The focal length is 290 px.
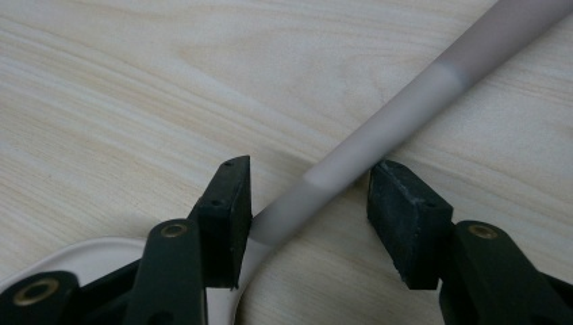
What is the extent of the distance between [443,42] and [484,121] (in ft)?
0.109

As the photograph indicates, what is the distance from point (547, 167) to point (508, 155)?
0.48 inches

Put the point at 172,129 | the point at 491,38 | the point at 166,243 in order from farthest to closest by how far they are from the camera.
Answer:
the point at 172,129
the point at 491,38
the point at 166,243

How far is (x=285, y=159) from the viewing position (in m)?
0.118

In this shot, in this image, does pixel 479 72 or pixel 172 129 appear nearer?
pixel 479 72

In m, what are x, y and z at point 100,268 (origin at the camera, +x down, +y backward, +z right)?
(0.040, -0.108, -0.069)

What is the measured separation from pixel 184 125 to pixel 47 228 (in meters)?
0.084

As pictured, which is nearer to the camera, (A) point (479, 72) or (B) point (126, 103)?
(A) point (479, 72)

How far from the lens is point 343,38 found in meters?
0.119

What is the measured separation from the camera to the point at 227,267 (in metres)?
0.070

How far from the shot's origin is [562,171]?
0.099 metres

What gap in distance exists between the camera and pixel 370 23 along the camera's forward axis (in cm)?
11.8

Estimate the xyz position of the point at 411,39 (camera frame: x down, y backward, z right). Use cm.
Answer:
(-4.7, -11.4, 4.9)

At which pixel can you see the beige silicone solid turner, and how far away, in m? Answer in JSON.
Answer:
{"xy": [406, 111], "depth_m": 0.090}

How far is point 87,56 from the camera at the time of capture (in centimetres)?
14.6

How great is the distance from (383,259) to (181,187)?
0.086m

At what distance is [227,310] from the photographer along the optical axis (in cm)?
10.1

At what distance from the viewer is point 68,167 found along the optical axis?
0.462 ft
